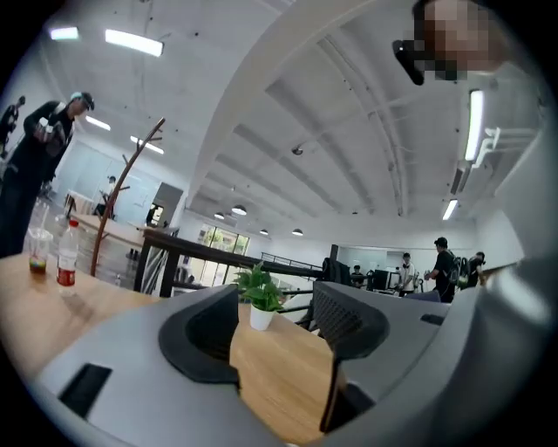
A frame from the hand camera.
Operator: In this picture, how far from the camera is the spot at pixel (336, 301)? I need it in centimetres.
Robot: approx. 6.4 centimetres
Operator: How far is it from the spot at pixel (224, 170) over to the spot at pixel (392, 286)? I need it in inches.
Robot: approx. 238.5 inches
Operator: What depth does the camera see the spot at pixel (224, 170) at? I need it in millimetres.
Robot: approx. 4308 millimetres
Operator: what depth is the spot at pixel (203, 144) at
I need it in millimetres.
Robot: approx. 1468 millimetres
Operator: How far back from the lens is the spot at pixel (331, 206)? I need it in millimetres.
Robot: approx. 5086 millimetres
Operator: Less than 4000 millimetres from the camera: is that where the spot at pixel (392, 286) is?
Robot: yes
